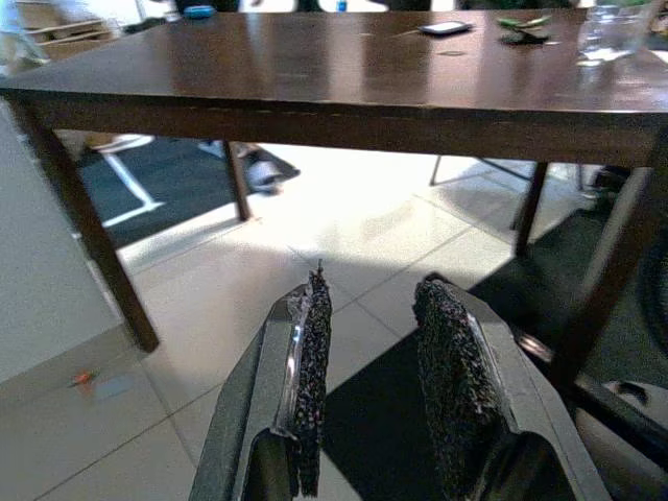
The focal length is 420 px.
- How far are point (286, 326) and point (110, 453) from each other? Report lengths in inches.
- 39.3 inches
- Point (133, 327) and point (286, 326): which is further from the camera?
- point (133, 327)
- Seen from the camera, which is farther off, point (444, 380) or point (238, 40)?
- point (238, 40)
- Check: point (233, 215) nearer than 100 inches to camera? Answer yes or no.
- yes
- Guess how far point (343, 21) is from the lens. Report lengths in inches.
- 37.8 inches
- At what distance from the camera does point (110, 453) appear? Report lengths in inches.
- 34.1 inches
